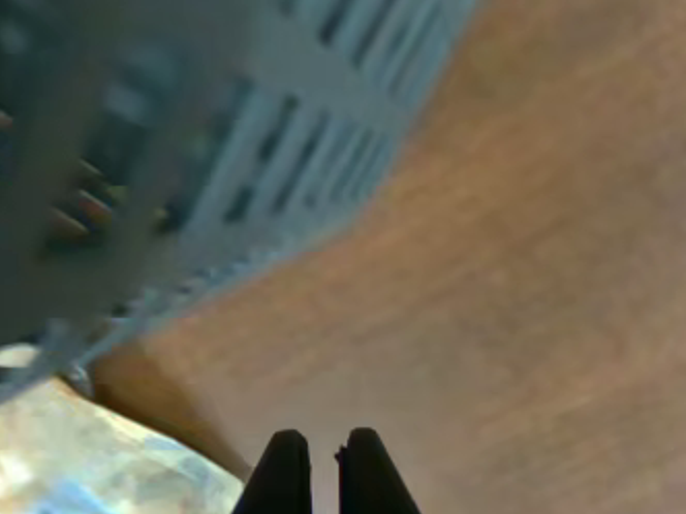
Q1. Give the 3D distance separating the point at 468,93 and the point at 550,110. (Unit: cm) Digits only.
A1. 3.3

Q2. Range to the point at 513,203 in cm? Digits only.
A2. 26.3

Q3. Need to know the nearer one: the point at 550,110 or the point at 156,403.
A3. point at 550,110

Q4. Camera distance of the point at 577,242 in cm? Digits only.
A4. 25.6

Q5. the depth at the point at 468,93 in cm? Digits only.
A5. 26.6

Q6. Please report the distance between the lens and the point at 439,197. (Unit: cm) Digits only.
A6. 27.2

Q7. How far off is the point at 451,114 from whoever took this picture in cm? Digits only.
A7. 26.8

